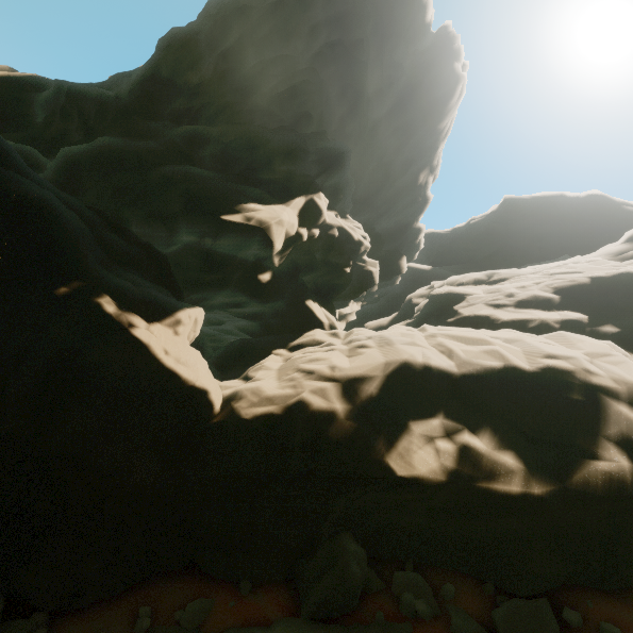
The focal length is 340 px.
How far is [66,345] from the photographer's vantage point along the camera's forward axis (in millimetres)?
7435

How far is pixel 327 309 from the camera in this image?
15.3 metres

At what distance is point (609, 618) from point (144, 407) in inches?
396

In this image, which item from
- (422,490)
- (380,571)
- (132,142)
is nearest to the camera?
(422,490)

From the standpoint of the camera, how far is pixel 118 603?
7.10 meters

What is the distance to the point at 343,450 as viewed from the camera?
24.1 feet

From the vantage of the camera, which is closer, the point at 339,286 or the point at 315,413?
the point at 315,413

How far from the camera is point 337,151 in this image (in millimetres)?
14297

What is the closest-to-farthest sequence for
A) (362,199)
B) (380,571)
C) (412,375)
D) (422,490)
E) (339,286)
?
(422,490) → (380,571) → (412,375) → (339,286) → (362,199)

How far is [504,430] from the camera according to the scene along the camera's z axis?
7.88 m

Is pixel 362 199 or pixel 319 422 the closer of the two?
pixel 319 422

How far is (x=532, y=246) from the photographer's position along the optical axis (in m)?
44.4

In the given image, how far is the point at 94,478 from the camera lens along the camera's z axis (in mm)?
7060

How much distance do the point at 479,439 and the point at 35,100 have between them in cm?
3092

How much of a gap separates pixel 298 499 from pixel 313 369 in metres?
3.03

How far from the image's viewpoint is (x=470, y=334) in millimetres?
10925

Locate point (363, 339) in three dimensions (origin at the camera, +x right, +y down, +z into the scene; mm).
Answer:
(1496, 742, 10797)

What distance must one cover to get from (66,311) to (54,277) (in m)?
0.71

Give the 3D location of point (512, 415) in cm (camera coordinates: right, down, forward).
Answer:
(479, 242, 828)

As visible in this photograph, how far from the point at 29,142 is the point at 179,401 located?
20.7 meters

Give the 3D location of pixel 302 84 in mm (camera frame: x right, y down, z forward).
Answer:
(-675, -11571, 16867)

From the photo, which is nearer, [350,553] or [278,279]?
[350,553]

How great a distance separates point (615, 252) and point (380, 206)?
52.6 ft
